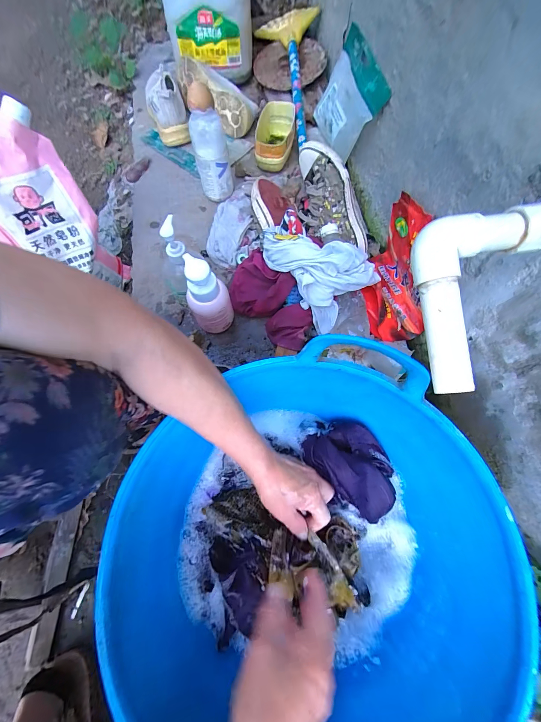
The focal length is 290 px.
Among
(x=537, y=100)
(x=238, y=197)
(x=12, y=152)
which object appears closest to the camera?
(x=537, y=100)

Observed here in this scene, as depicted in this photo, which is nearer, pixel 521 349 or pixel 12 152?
pixel 521 349

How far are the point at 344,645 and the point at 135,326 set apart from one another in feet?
1.440

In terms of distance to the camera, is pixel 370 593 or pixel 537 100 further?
pixel 370 593

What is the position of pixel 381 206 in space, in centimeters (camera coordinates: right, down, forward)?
(22.9, -31.9, 60.4)

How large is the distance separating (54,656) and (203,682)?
0.308 meters

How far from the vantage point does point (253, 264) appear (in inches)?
20.73

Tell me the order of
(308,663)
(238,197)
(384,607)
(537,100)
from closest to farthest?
(308,663)
(537,100)
(384,607)
(238,197)

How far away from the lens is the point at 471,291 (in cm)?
39.6

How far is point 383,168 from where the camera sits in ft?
1.948

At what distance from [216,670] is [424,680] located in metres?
0.222

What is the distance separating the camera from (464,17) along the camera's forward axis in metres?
0.360

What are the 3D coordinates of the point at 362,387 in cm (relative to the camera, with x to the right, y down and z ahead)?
(11.1, 3.2, 35.2)

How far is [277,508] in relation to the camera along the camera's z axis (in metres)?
0.322

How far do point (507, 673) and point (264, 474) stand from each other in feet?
0.885

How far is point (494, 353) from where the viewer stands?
0.374 meters

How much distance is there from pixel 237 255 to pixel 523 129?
420 millimetres

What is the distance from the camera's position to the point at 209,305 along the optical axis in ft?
1.497

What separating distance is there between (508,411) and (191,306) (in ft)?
1.503

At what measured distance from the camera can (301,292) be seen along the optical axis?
466 mm

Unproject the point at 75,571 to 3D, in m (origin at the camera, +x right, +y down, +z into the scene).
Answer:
(-0.325, 0.352, 0.489)

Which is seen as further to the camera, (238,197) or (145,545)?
(238,197)

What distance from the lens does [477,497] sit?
1.016ft
